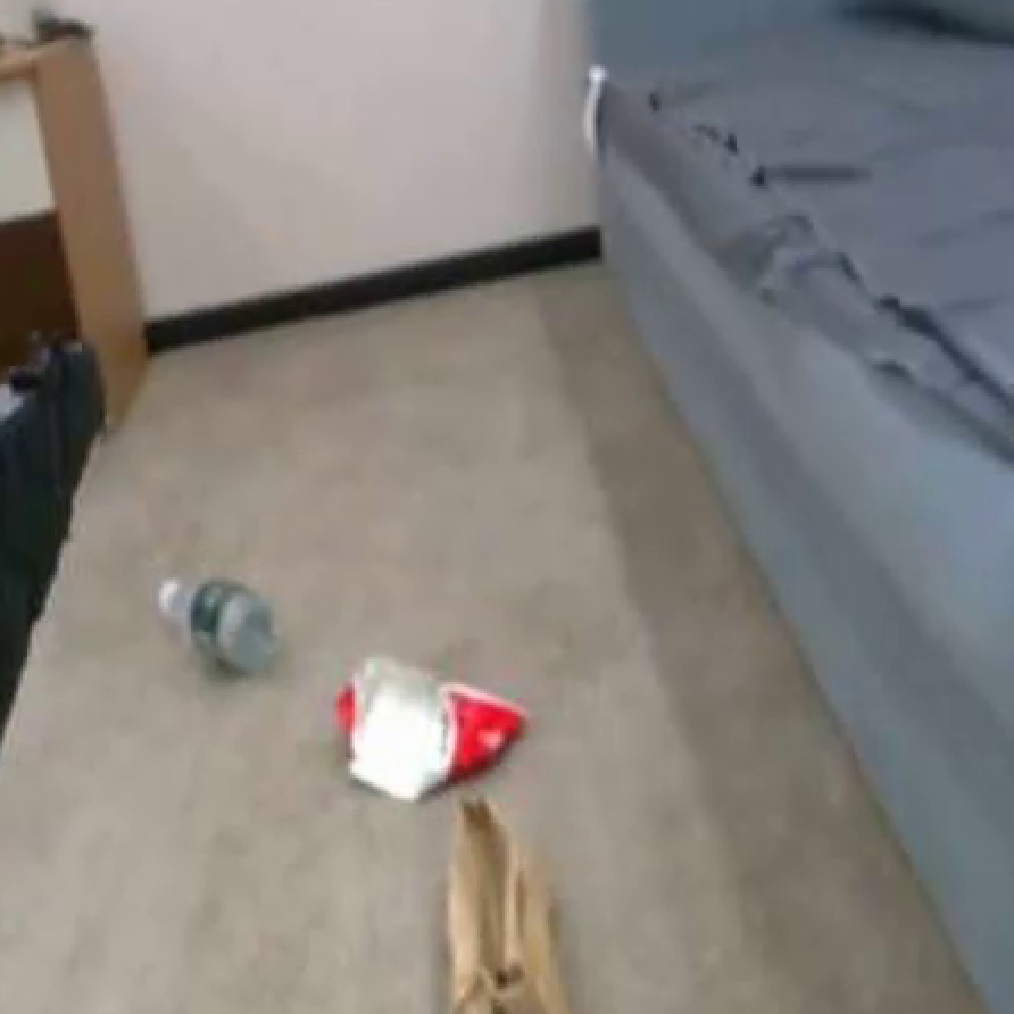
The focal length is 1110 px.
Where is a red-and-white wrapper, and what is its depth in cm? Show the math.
Location: (421, 733)
Edges: (336, 710), (492, 762)
Size in pixels = √((492 − 336)² + (762 − 710)²) = 164 px
Real size ≈ 14.2 cm
Distance from the camera = focal length × real size ÷ size in pixels = 1110 × 14.2 ÷ 164 = 96.1 cm
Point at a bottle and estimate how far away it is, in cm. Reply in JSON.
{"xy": [226, 619], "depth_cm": 108.7}
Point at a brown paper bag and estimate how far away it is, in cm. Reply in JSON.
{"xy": [505, 994], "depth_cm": 67.7}
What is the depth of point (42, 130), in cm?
156.0
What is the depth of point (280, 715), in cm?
104.8
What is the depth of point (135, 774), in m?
1.01
